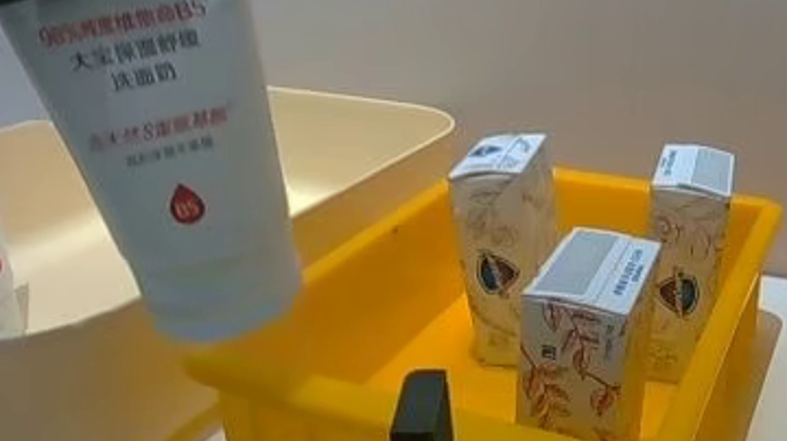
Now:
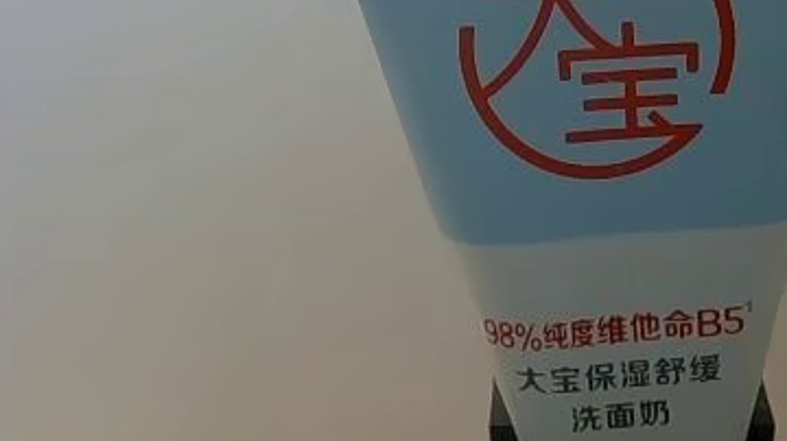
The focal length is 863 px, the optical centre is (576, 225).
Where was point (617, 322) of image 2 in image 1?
moved
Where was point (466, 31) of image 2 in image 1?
moved
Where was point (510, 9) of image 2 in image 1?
moved
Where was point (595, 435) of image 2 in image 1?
moved
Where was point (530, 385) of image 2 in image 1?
moved
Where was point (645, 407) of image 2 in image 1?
moved
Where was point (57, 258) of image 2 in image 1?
out of view
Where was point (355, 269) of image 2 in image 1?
out of view
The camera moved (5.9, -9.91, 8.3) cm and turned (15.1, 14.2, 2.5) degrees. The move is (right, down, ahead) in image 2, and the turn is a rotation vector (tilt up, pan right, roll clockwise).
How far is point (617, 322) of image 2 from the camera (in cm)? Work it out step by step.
Match in image 1: it moved, so can't triangulate
Estimated depth ≈ 12.7 cm
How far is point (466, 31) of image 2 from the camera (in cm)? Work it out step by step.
Match in image 1: it moved, so can't triangulate
Estimated depth ≈ 9.7 cm
